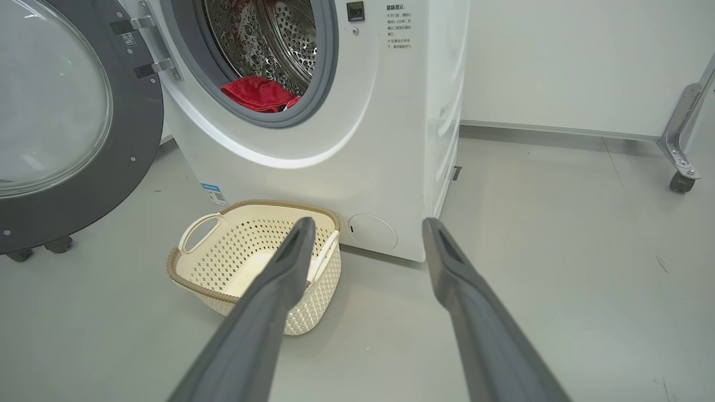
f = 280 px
Along the viewing direction, how far away is the clothes at column 256, row 93?

53.4cm

Less than 20cm between the lens and the washing machine at column 391, row 139?

No

How far does the spot at pixel column 512, row 149 lie from the point of view of this shot?

92.8cm

Tell me how far it is between the spot at pixel column 643, row 29 and the washing machine at column 391, row 139.

74.8cm

